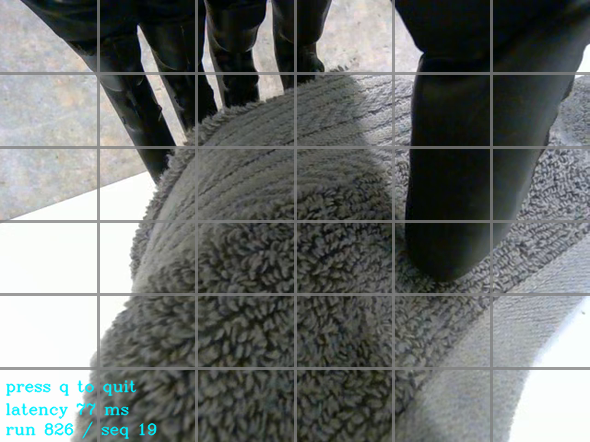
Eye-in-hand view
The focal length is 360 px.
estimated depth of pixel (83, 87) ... 0.55 m.
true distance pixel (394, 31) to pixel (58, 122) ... 0.66 m.
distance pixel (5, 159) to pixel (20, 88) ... 0.11 m.
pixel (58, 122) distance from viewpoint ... 0.55 m.
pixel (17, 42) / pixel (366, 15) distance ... 0.60 m.
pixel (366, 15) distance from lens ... 0.72 m.
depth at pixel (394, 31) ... 0.76 m.
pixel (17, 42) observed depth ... 0.51 m.
